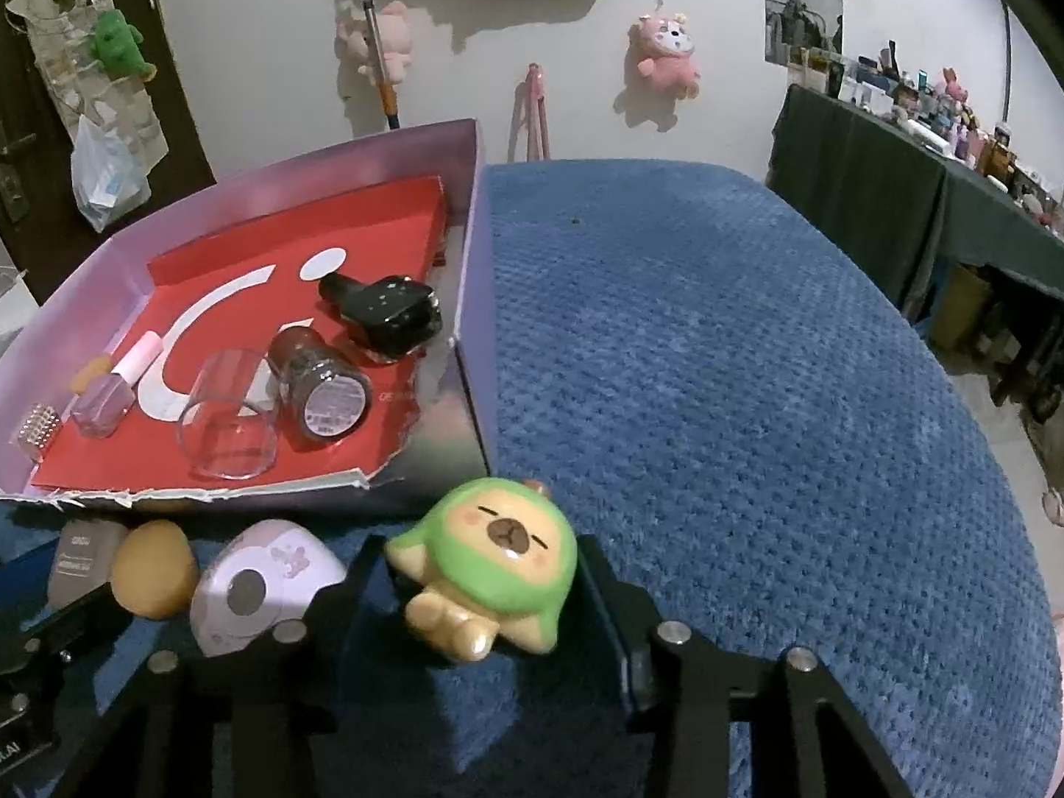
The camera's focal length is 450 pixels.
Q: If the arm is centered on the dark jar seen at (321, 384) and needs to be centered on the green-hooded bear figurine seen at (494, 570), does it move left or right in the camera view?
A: right
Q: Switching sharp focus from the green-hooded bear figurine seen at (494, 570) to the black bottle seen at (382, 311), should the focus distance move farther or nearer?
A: farther
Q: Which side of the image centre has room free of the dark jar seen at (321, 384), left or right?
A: right
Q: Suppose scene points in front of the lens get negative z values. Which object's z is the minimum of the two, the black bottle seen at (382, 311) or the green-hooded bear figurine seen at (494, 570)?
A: the black bottle
